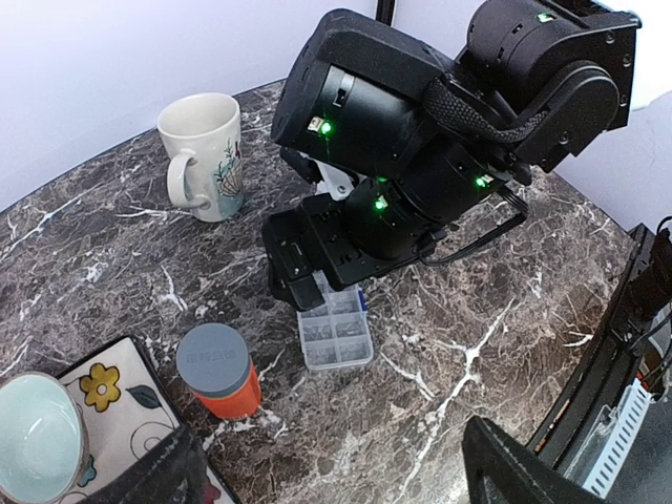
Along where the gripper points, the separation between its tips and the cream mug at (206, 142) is 287 millimeters.
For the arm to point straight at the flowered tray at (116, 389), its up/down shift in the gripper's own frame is 154 millimeters down.
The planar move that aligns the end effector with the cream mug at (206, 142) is 124 millimeters left and 52 millimeters up.
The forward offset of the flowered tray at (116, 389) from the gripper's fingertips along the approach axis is 152 millimeters.
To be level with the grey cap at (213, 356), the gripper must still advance 118 millimeters.
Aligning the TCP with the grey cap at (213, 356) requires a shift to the left.
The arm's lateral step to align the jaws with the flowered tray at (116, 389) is 210 millimeters left.
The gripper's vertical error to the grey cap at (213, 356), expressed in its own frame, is 70 millimeters down.
